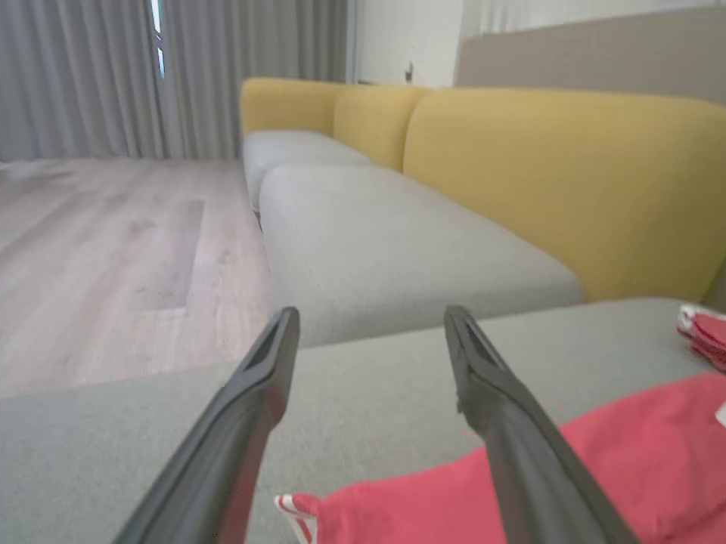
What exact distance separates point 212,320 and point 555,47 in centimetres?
138.9

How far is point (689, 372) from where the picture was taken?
388 mm

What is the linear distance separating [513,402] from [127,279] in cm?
145.5

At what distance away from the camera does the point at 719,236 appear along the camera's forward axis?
2.309 ft

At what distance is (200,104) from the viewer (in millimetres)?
3126

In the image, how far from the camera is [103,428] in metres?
0.295

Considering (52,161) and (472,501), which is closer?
(472,501)

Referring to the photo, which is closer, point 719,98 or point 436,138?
point 719,98

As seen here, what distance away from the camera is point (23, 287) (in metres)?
1.170

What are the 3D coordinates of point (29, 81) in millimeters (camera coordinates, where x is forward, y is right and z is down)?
(2711, -2480, -1417)

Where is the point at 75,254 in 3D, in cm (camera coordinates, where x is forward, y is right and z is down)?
(141.7, -110.9, -6.9)

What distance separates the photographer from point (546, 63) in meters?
1.245

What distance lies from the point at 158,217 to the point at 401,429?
1909 millimetres

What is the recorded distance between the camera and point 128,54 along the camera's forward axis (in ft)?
9.327

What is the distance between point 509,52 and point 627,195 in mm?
1002

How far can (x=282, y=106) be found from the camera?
8.288ft

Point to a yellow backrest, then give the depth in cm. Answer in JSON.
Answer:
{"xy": [566, 182], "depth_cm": 81.4}

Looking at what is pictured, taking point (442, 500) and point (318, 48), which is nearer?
point (442, 500)
